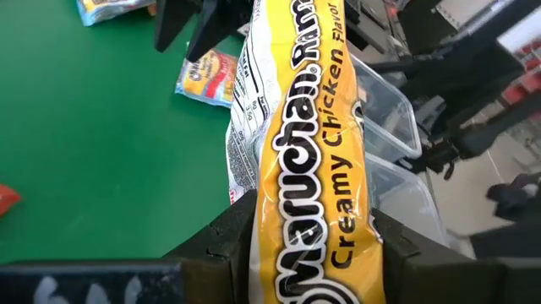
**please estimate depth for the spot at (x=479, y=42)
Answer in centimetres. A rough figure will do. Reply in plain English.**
Seen from the camera, the spot at (x=479, y=42) lies at a depth of 53 centimetres.

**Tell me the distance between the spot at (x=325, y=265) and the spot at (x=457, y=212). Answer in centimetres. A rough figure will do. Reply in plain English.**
In the real scene, the spot at (x=325, y=265) and the spot at (x=457, y=212) are separated by 321 centimetres, point to point.

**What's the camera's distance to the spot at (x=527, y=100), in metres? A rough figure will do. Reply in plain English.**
The spot at (x=527, y=100) is at a depth of 0.62 metres.

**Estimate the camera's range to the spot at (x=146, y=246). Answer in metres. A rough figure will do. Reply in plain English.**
From the viewpoint of this photo, the spot at (x=146, y=246) is 0.31 metres away.

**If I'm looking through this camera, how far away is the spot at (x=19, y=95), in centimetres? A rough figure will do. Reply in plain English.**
From the lens, the spot at (x=19, y=95) is about 32 centimetres away.

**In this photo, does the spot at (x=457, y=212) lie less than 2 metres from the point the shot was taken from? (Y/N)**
N

